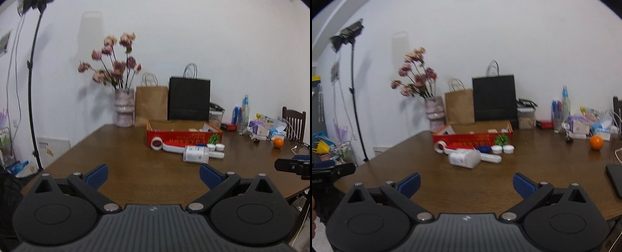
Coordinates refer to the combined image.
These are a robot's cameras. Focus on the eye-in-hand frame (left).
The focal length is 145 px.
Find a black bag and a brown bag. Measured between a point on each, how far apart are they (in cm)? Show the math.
Black bag: pixel (189, 99), depth ≈ 85.5 cm
Brown bag: pixel (151, 106), depth ≈ 91.1 cm
Offset in the image plane ≈ 23.2 cm
Depth offset = 91.1 − 85.5 = 5.6 cm
Straight-line distance = √(offset in the image plane² + depth offset²) = √(23.2² + 5.6²) = 23.9 cm
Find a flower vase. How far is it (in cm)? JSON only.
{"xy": [125, 108], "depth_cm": 86.3}
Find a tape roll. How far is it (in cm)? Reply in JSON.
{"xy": [156, 143], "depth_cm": 56.1}
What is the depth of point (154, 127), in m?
0.799
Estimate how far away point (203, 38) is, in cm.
85.4
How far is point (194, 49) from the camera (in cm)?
87.9
